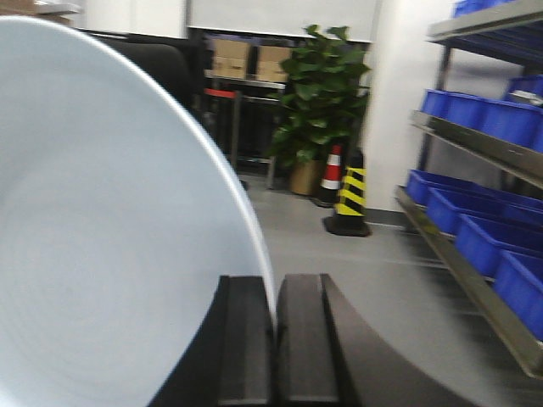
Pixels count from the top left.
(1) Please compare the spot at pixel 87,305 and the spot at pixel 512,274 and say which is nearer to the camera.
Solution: the spot at pixel 87,305
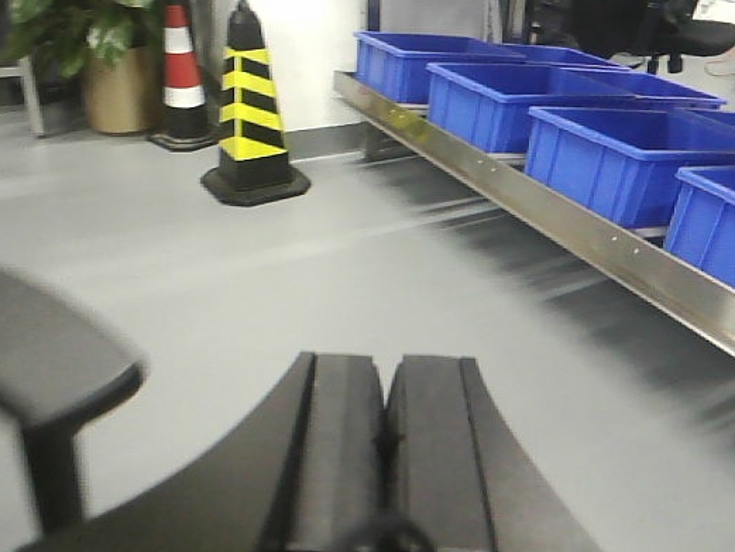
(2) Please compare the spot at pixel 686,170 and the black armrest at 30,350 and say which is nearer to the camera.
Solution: the black armrest at 30,350
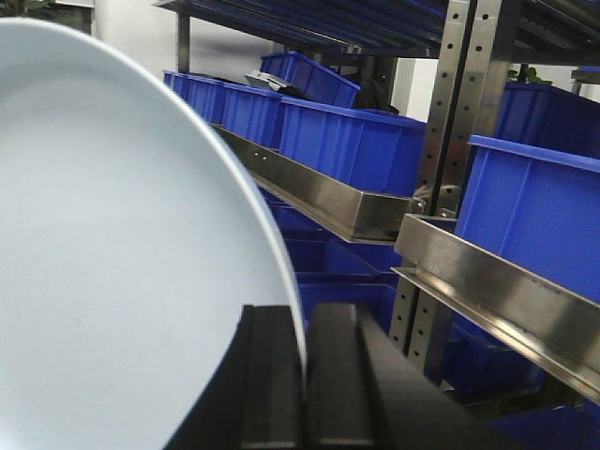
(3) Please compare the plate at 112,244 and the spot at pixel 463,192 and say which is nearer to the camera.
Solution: the plate at 112,244
